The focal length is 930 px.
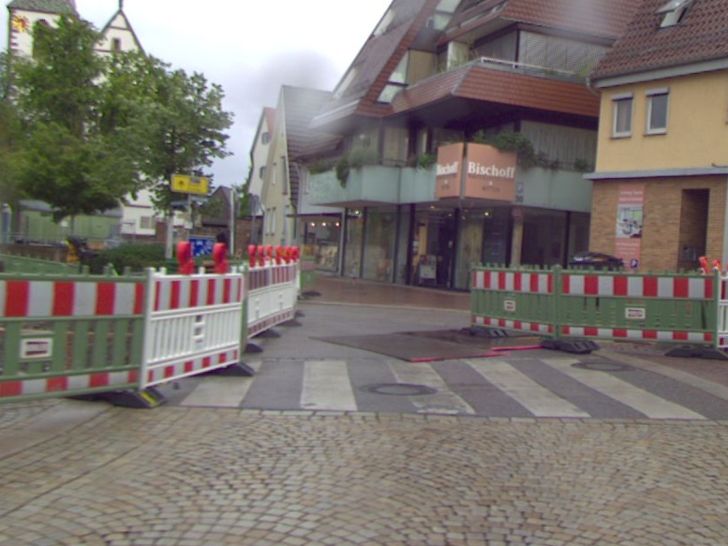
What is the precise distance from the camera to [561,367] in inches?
424

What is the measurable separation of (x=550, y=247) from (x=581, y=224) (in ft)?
9.68

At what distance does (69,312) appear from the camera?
281 inches

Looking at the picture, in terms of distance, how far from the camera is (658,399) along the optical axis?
28.1ft

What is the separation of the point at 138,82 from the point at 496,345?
40.4m

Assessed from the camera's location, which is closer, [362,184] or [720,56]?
[720,56]

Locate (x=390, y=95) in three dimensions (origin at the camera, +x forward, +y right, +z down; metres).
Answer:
(34.56, 1.03, -6.41)

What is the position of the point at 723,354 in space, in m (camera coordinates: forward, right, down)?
(11.90, 4.70, 1.02)

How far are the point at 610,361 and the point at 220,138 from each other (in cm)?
2131

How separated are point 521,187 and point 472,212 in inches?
201

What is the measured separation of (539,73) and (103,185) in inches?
602

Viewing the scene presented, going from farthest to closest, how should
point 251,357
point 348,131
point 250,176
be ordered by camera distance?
point 250,176, point 348,131, point 251,357

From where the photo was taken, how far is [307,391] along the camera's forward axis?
878cm

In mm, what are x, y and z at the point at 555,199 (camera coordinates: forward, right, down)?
(29624, 6183, -2269)

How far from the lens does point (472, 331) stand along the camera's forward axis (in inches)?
574

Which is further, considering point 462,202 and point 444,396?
point 462,202

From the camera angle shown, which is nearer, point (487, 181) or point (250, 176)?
point (487, 181)

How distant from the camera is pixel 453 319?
1776 centimetres

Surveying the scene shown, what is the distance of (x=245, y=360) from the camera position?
1120 cm

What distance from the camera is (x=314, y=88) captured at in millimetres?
52966

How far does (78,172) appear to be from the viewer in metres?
32.7

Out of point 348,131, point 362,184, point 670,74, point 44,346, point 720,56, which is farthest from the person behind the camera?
point 348,131

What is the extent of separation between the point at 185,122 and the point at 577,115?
42.4ft
